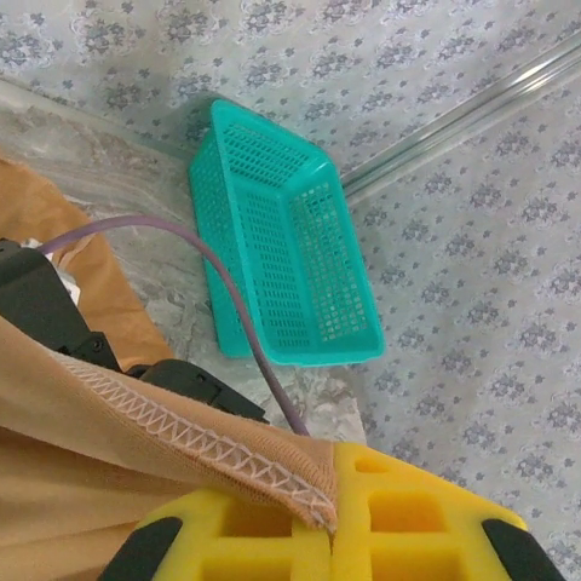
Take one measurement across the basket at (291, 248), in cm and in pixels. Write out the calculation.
Real size ~ 35.5 cm
Opposite edges: (239, 106), (314, 365)
Apparent size = sqrt((314 - 239)**2 + (365 - 106)**2) = 270 px
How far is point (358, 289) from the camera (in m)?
0.729
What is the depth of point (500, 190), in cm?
73.7
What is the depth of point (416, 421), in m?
0.781
